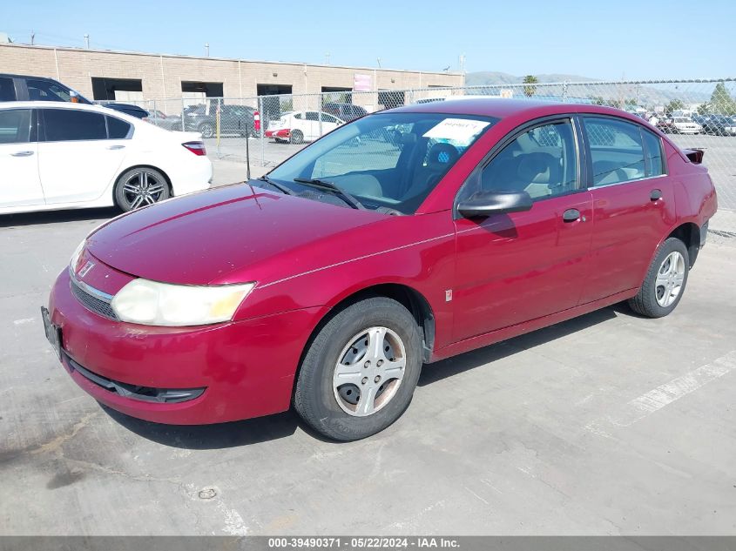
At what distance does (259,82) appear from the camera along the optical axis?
1810 inches

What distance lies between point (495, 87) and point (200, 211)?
8.21m

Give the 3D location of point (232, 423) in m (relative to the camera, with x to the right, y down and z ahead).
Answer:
(-0.72, 0.78, 3.35)

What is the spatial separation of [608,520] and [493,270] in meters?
1.41

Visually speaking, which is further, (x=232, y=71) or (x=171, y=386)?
(x=232, y=71)

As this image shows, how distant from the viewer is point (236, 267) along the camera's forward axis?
2.77 metres

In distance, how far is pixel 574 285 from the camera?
4.05 meters

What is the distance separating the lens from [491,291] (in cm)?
356

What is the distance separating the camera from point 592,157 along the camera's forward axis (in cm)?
415

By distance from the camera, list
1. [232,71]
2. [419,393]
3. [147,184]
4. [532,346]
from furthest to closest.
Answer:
1. [232,71]
2. [147,184]
3. [532,346]
4. [419,393]

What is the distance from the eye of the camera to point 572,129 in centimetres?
409

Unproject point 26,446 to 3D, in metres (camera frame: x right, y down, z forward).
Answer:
(-1.67, 0.84, 3.11)

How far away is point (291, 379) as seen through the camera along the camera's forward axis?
113 inches

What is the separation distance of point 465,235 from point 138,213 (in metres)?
1.95

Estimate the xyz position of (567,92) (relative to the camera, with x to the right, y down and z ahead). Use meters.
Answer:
(3.25, -2.98, 10.32)

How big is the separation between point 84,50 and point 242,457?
136 feet

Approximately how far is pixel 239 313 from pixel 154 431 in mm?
1037

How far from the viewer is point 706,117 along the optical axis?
952cm

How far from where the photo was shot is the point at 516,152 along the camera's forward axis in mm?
3746

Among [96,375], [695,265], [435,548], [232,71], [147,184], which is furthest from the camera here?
[232,71]

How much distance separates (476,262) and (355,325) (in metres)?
0.85

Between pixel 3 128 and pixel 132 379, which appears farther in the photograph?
pixel 3 128

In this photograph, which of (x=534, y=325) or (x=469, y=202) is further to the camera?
(x=534, y=325)
